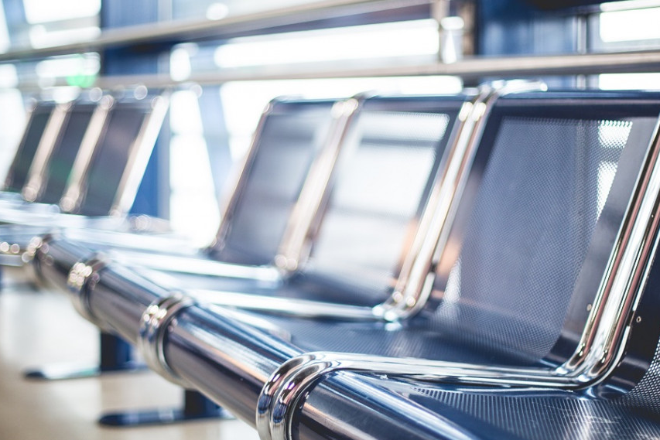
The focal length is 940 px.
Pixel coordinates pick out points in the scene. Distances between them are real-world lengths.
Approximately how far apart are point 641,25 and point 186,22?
176cm

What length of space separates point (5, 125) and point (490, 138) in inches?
270

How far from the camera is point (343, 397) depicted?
3.58 feet

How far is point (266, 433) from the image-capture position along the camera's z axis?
122 centimetres

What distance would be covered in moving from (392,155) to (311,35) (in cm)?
184

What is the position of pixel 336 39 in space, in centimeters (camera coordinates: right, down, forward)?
(3, -88, 455)

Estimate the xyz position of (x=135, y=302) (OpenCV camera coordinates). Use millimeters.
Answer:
(-366, 155, 1778)

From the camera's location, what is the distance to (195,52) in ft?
15.0

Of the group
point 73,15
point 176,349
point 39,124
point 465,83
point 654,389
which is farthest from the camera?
point 73,15

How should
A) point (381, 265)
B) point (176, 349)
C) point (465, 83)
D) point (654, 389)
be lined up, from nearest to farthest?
point (654, 389)
point (176, 349)
point (381, 265)
point (465, 83)

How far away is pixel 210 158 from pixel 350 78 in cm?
314

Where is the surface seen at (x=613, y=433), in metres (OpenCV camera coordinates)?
(0.33, 0.25, 1.09)

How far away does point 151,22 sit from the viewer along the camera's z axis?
4783mm

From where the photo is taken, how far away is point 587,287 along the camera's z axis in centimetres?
145

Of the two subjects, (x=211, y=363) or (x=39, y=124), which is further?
(x=39, y=124)

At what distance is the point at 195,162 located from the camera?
18.1 feet

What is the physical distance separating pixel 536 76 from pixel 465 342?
0.71m

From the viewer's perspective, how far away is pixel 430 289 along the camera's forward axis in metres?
1.82

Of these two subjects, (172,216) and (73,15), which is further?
(73,15)

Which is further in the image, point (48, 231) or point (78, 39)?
point (78, 39)

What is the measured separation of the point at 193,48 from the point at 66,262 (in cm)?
235

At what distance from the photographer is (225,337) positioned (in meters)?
1.42

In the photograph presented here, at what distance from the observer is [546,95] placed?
1.70 meters
